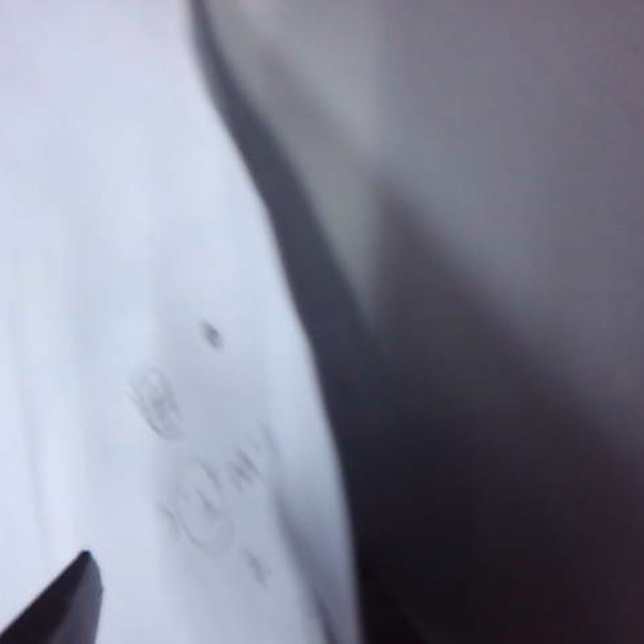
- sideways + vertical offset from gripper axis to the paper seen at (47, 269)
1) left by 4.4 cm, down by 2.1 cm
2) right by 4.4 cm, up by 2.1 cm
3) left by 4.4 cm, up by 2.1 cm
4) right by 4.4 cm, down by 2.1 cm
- 3
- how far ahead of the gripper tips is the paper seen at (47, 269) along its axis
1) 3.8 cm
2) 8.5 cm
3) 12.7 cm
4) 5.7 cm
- 4
